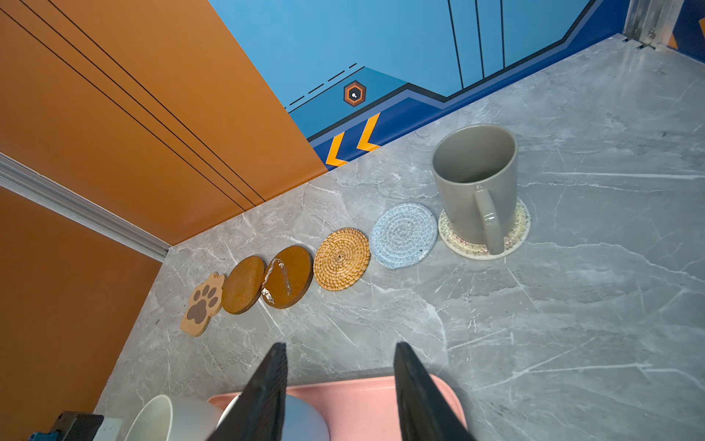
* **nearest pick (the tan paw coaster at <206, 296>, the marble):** The marble
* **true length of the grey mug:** 0.13 m
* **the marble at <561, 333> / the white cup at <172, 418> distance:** 0.42 m
